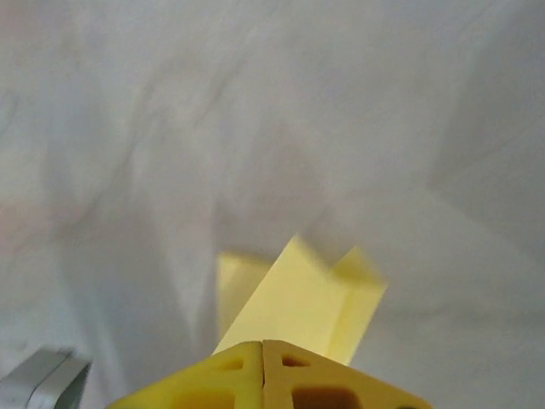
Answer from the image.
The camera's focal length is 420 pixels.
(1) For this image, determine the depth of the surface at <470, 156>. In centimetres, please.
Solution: about 11.9 centimetres
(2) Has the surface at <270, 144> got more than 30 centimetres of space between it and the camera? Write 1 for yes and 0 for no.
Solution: 0
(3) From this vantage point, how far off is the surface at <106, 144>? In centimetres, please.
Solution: about 24.7 centimetres
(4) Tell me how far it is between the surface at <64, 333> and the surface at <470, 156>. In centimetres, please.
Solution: about 29.8 centimetres
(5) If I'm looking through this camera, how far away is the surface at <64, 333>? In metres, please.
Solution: about 0.303 metres
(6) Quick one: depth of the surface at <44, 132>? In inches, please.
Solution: about 12.0 inches
